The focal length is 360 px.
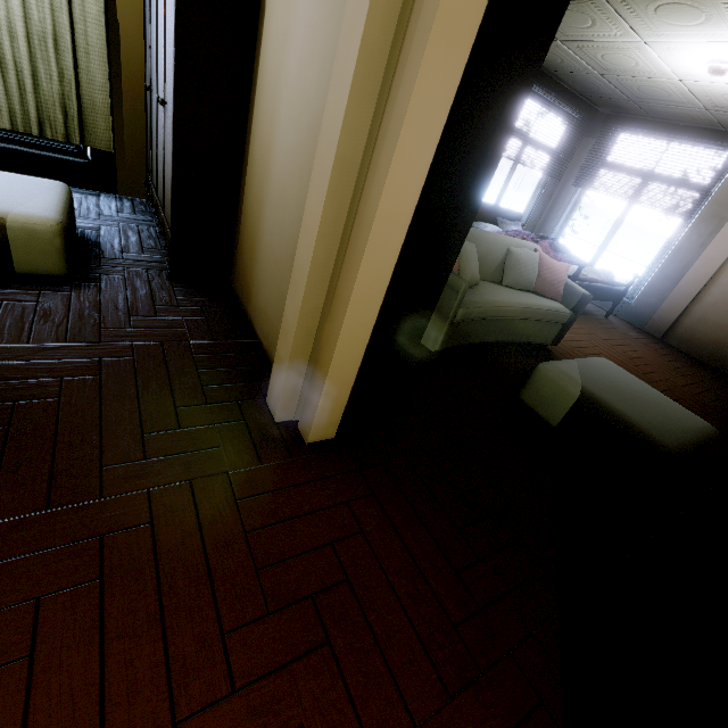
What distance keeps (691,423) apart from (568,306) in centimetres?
164

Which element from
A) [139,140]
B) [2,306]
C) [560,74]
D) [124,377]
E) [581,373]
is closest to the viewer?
[124,377]

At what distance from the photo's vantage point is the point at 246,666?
3.35 feet

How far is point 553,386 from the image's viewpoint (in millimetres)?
2471

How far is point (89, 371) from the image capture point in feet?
5.72

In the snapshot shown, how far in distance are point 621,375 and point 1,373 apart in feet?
12.2

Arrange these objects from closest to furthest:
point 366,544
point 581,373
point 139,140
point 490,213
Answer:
point 366,544 < point 581,373 < point 139,140 < point 490,213

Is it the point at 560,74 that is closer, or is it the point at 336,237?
the point at 336,237

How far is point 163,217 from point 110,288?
808 mm

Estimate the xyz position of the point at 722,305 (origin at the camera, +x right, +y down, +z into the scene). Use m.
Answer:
(5.19, -0.85, 5.26)

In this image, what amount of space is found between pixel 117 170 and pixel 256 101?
8.27 feet

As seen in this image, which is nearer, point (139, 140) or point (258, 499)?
point (258, 499)

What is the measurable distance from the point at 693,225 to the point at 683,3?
12.3 ft

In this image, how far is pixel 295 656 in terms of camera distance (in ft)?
3.51

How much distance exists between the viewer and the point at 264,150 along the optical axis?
7.00 feet

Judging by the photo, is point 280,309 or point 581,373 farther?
point 581,373

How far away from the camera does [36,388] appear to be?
1575 millimetres

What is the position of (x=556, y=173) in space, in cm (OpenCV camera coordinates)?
(364, -359, 687)

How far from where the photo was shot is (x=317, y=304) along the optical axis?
5.01 feet

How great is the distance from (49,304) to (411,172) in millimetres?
2151

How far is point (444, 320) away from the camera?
273cm

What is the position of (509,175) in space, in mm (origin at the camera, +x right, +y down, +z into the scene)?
(2545, -3303, 6387)

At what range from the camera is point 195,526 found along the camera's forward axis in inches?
51.0
